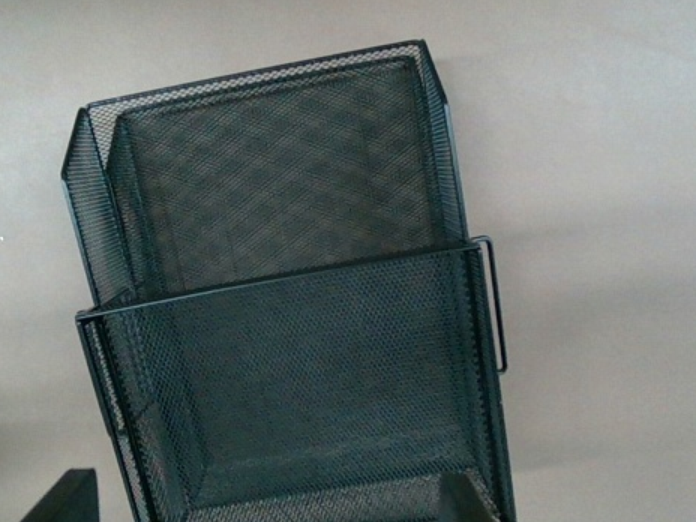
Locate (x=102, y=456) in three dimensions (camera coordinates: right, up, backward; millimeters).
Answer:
(-228, -182, -519)

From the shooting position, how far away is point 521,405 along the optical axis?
52.2 cm

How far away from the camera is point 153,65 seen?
1.526ft

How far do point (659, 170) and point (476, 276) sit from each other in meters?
0.235

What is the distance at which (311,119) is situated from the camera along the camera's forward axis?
1.558 feet

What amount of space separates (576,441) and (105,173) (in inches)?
18.06

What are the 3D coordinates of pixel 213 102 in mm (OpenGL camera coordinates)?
(-109, 128, -466)

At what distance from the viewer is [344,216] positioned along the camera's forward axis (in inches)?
19.28

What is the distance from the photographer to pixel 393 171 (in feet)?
1.589

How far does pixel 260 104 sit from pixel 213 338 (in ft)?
0.662

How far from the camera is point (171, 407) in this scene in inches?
18.17

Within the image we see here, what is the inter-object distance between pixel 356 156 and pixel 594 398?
299 mm

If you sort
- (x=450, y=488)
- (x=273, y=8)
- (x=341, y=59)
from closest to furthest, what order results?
(x=450, y=488) < (x=341, y=59) < (x=273, y=8)

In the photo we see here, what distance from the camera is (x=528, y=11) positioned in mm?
467

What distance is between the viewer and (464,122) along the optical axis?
0.480 metres

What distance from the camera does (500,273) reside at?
50.2cm

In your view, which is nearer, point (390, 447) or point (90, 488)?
point (90, 488)

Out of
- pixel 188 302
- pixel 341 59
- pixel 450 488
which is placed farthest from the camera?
pixel 188 302

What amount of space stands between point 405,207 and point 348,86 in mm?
109

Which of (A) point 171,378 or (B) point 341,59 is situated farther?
(A) point 171,378

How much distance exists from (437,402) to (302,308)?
144 mm

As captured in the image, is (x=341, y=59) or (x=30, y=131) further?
(x=30, y=131)

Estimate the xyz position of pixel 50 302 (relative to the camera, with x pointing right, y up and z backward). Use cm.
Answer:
(-26.3, -3.6, -49.4)
